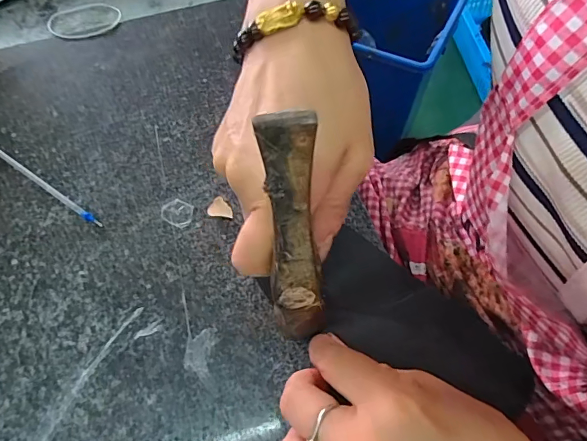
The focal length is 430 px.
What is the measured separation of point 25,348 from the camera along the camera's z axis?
256 millimetres

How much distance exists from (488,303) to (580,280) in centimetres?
9.9

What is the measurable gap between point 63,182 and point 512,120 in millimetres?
291

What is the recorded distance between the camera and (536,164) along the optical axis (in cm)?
20.5

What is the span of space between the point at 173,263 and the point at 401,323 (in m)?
0.147

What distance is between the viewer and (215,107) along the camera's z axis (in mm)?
339

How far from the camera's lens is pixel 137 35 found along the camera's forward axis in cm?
38.2

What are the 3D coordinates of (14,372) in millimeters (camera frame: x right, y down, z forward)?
(-159, 87, 250)

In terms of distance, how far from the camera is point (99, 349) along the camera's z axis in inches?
9.99

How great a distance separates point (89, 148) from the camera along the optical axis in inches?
12.73

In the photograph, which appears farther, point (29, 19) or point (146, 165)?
point (29, 19)

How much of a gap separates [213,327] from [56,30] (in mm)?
314

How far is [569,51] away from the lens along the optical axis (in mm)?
174

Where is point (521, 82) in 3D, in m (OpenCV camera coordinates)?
(0.107, -0.065, 0.198)

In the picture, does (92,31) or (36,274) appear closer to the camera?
(36,274)

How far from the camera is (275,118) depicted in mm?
147

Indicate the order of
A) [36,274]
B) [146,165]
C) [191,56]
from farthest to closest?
1. [191,56]
2. [146,165]
3. [36,274]

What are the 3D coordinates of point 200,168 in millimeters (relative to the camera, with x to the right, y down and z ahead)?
(-68, -38, 313)

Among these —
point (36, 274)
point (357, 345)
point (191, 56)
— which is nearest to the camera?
point (357, 345)

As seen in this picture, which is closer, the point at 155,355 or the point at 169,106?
the point at 155,355

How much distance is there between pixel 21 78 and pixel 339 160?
30.7 cm

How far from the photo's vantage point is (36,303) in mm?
268

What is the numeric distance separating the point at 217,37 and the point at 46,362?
0.929 feet
